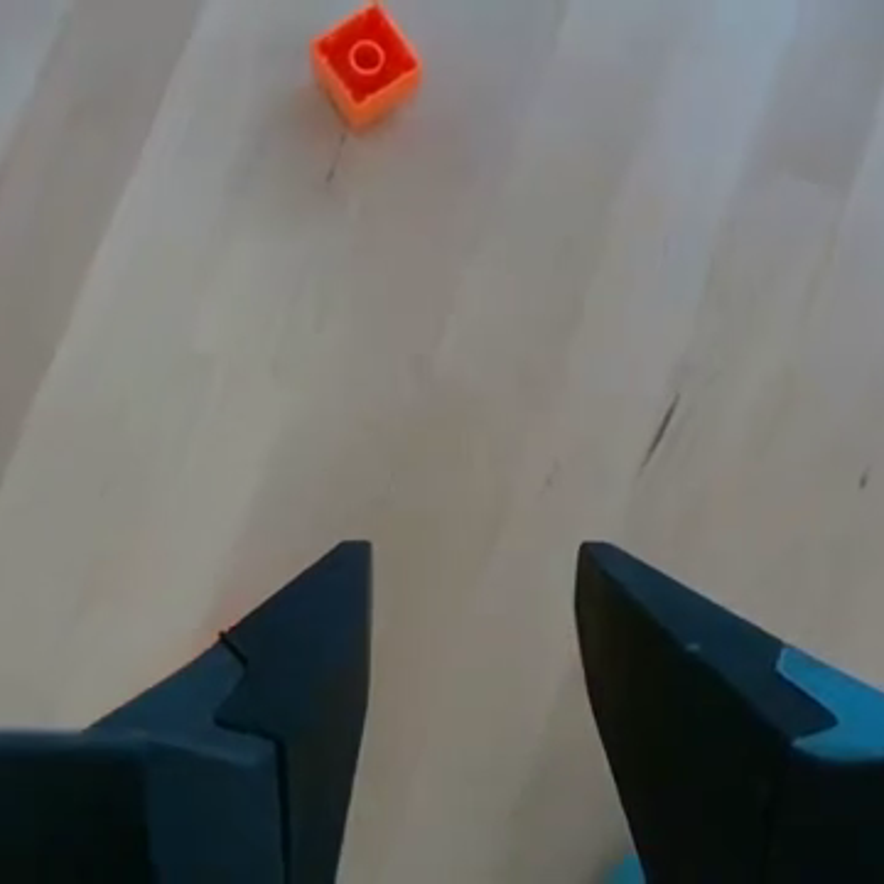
With respect to the gripper, is the small orange block located on the left or on the right?
Answer: left
How far does the TCP still need to travel forward to reach the level of the small orange block?
Answer: 25.0 centimetres
How much higher or lower than the tool line is the small orange block, as seen by the wrist camera?
Answer: up 9.6 centimetres
